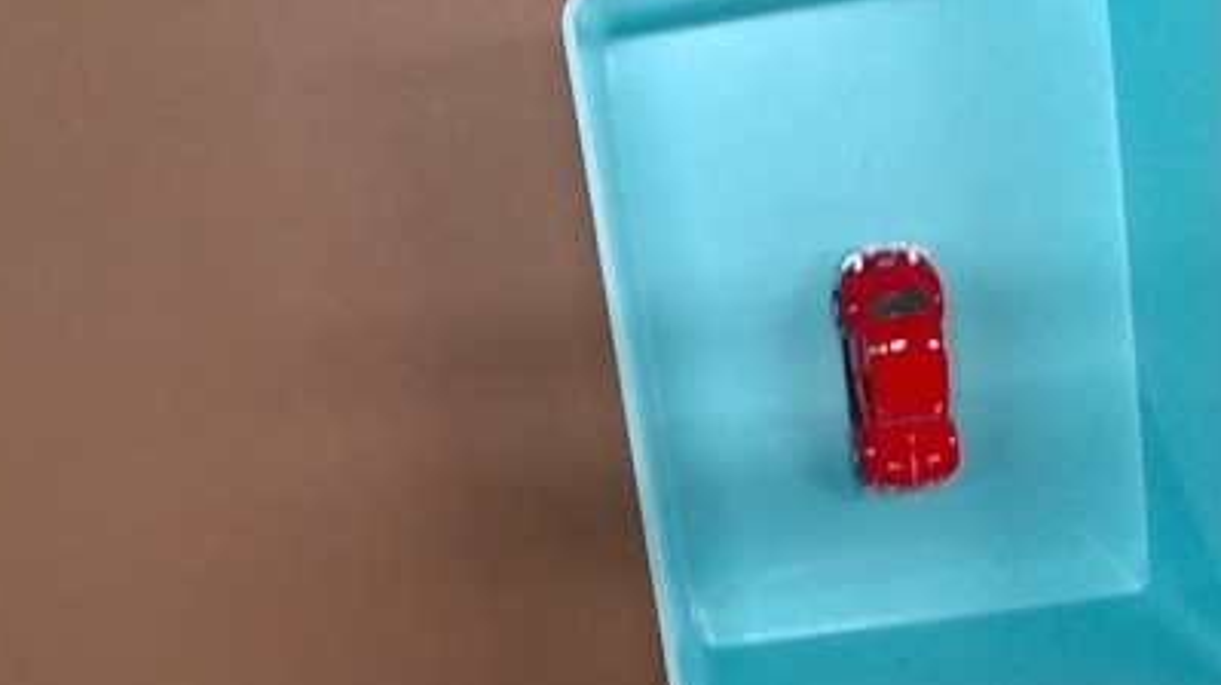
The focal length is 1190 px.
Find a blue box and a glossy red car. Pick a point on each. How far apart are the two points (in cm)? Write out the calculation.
Blue box: pixel (1014, 90), depth ≈ 52.3 cm
Glossy red car: pixel (885, 295), depth ≈ 51.3 cm
Difference in the image plane ≈ 11.0 cm
Depth difference = 52.3 - 51.3 = 1.0 cm
Straight-line distance = √(difference in the image plane² + depth difference²) = √(11.0² + 1.0²) = 11.0 cm
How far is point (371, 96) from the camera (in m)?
0.542
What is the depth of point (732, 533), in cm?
57.4
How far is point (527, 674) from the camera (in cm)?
59.3
